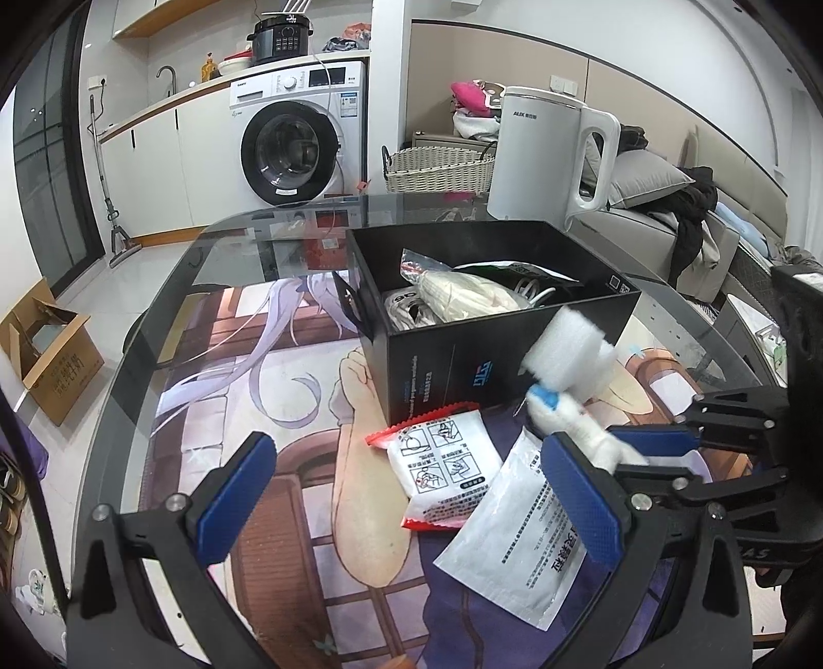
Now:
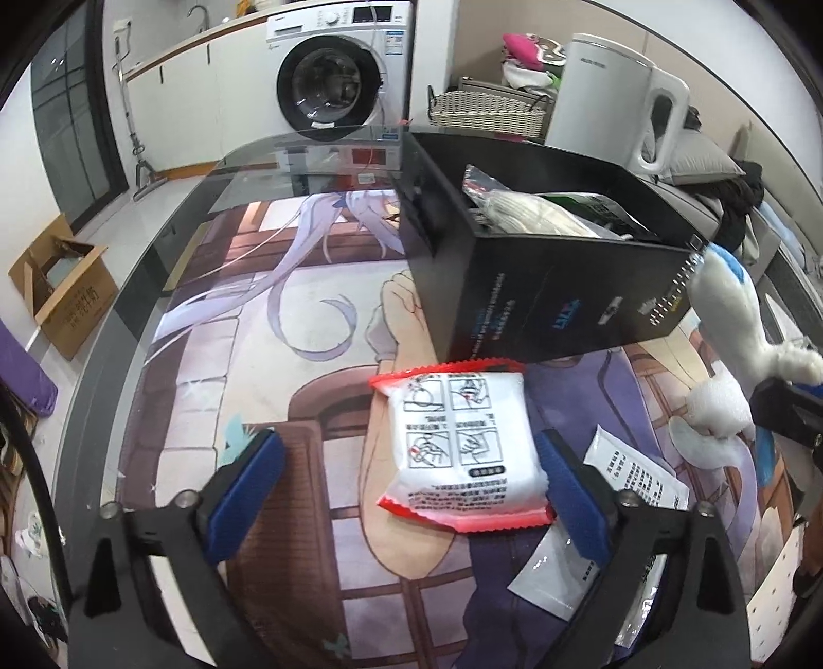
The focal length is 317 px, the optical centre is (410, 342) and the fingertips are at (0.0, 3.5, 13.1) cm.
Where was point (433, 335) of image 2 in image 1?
[381, 401]
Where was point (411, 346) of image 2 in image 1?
[365, 411]
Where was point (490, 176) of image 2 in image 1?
[424, 255]
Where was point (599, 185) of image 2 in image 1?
[525, 246]
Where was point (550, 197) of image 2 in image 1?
[476, 267]
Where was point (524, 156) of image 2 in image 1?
[451, 233]
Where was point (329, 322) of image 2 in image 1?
[299, 396]
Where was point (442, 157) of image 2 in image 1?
[374, 252]
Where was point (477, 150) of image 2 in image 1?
[408, 236]
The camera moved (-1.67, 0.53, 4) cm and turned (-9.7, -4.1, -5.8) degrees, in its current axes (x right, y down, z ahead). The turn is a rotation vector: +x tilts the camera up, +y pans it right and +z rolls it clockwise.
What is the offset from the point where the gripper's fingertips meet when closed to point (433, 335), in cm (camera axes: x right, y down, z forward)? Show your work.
In image 1: (381, 401)
Lens distortion: small
Without the rotation = (381, 401) rotated by (9.7, 4.1, 5.8) degrees = (401, 345)
Disparity in x = 401 - 433 = -32 px
Pixels from centre = 401 - 410 = -9 px
Depth = (focal length * move right - pixels from centre * move ahead) / disparity = (317 * (-1.67) - (-9) * 4) / (-32) = (-529.39 - (-36)) / (-32) = -493.39 / (-32) = 15.4 cm
Right of the camera = (x - centre x) * depth / focal length = (433 - 410) * 15.4 / 317 = 1.1 cm
Down from the camera = (y - centre y) * depth / focal length = (335 - 342) * 15.4 / 317 = -0.3 cm
From the fingertips = (right, down, depth) - fingertips = (1.1, -0.3, 15.4) - (0.0, 3.5, 13.1) = (1.1, -3.8, 2.3) cm
Between the fingers? no
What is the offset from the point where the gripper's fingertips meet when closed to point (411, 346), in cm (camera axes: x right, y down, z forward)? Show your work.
In image 1: (365, 411)
Lens distortion: too large to triangulate
Depth ~ 15.3 cm
Right of the camera = (x - centre x) * depth / focal length = (411 - 410) * 15.3 / 317 = 0.0 cm
Down from the camera = (y - centre y) * depth / focal length = (346 - 342) * 15.3 / 317 = 0.2 cm
From the fingertips = (right, down, depth) - fingertips = (0.0, 0.2, 15.3) - (0.0, 3.5, 13.1) = (0.0, -3.3, 2.2) cm
Between the fingers? no
